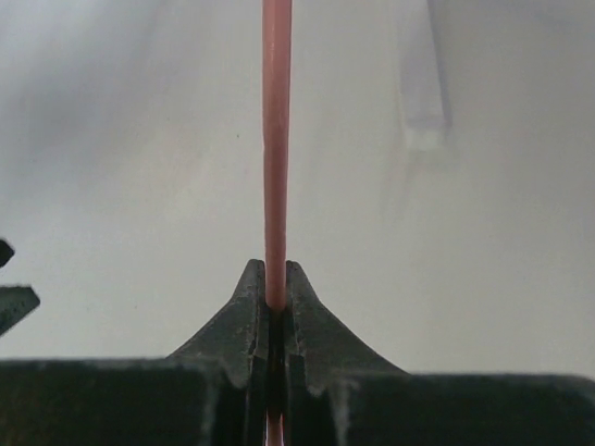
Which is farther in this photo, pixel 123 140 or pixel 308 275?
pixel 123 140

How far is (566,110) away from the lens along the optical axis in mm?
352

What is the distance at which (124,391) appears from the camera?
0.032m

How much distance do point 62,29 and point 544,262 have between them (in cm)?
44.1

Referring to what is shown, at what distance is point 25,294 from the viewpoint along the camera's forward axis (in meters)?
0.213

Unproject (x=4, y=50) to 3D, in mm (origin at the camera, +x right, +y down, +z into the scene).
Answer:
(-267, -157, 413)

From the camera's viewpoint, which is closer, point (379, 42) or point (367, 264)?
point (367, 264)

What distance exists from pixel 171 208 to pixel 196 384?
0.340 metres

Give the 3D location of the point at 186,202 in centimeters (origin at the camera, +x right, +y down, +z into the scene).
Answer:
(-8.6, -1.6, 35.9)

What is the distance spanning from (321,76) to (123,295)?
229 millimetres

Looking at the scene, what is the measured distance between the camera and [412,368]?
0.315m

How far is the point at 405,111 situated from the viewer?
34.4cm

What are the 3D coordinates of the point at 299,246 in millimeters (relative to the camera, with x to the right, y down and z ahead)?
(1, 17, 343)

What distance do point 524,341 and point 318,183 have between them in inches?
6.96

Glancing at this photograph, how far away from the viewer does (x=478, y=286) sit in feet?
1.065

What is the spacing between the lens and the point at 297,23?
1.291ft

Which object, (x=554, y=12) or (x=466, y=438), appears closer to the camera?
(x=466, y=438)

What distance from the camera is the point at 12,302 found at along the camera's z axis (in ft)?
0.687

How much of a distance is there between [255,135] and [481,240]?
185 millimetres

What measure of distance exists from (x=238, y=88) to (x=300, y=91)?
51mm

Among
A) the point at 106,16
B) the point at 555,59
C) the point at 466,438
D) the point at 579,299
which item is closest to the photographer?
the point at 466,438

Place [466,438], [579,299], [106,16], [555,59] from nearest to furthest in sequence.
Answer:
[466,438]
[579,299]
[555,59]
[106,16]

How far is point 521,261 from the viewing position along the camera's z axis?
1.071 ft
